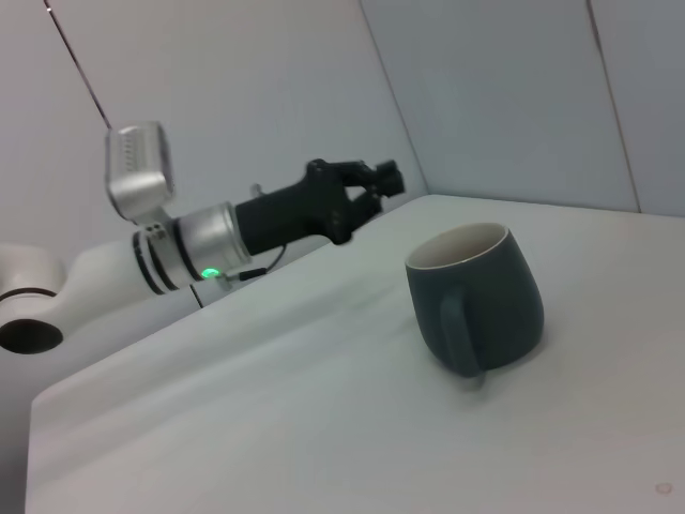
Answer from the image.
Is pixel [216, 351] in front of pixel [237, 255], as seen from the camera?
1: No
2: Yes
1
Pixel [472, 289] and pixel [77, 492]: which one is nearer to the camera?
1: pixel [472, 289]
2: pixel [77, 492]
1
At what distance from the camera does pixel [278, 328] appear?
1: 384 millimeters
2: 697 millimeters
2
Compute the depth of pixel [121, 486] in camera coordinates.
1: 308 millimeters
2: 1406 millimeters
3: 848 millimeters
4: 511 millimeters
4
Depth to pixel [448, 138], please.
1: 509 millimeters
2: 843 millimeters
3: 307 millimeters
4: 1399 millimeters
2
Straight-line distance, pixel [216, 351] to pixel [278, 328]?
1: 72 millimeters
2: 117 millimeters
1
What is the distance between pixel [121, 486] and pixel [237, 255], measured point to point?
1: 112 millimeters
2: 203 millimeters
2
